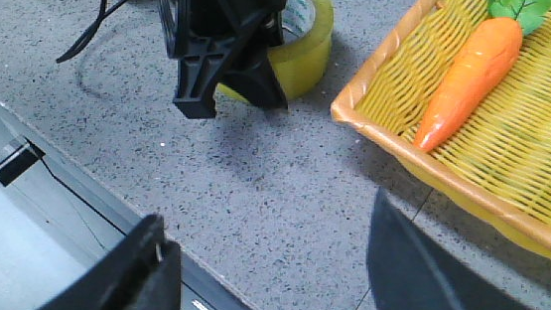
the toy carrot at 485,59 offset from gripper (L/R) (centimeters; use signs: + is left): -16.0
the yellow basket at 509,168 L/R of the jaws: right
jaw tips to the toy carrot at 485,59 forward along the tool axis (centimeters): 25.4
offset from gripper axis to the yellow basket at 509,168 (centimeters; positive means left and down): -16.9, 8.6
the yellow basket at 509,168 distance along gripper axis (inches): 8.3
